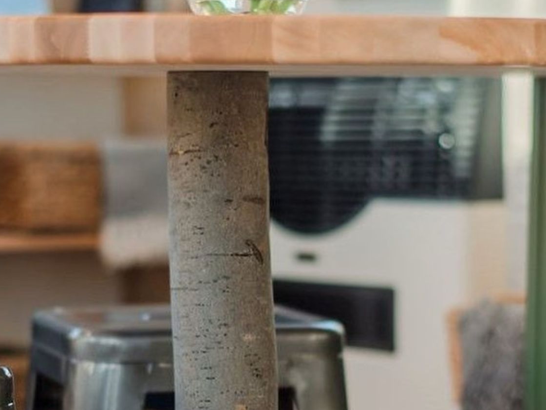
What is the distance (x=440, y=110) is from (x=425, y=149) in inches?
3.0

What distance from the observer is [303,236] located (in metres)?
2.97

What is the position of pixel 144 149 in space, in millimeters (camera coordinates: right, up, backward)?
(-269, 115, -3268)

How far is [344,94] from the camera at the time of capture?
9.70 ft

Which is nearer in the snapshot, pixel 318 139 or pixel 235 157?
pixel 235 157

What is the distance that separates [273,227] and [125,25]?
1889mm

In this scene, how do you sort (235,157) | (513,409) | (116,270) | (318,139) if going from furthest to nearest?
(116,270) → (318,139) → (513,409) → (235,157)

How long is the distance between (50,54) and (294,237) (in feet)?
6.01

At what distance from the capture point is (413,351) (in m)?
2.82

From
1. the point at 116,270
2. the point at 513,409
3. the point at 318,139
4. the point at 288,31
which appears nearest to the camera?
the point at 288,31

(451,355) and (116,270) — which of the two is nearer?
(451,355)

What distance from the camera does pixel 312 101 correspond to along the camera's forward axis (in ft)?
9.81

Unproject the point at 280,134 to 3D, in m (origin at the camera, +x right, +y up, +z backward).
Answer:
(0.02, 0.14, -3.03)

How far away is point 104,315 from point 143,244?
4.58 feet

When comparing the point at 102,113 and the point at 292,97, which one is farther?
the point at 102,113

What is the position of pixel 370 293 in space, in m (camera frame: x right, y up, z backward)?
(0.18, -0.16, -2.87)

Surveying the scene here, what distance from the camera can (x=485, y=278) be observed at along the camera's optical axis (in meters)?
2.79

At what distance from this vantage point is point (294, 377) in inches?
66.5

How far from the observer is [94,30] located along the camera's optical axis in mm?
1159

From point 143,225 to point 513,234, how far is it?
0.84 meters

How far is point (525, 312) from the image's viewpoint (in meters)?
2.12

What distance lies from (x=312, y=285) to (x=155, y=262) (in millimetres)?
434

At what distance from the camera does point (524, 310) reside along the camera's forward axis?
95.0 inches
